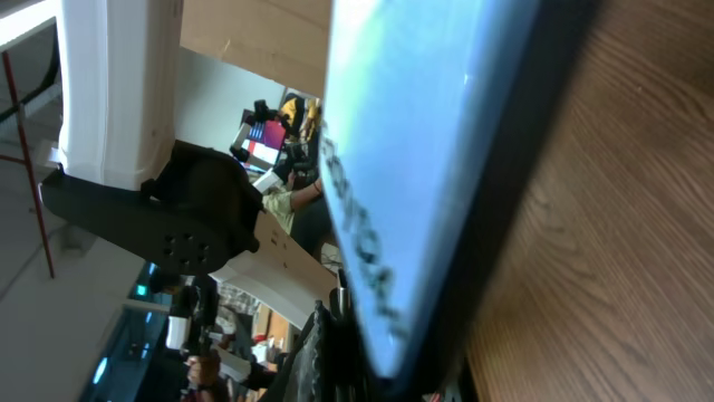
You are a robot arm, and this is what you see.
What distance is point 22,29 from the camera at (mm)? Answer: approximately 2348 millimeters
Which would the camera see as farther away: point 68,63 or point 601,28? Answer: point 601,28
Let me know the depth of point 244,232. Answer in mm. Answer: approximately 281 millimeters
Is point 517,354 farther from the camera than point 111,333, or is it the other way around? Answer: point 111,333
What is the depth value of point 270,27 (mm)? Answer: approximately 650 millimeters
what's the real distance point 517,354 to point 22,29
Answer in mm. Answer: approximately 3304 millimeters
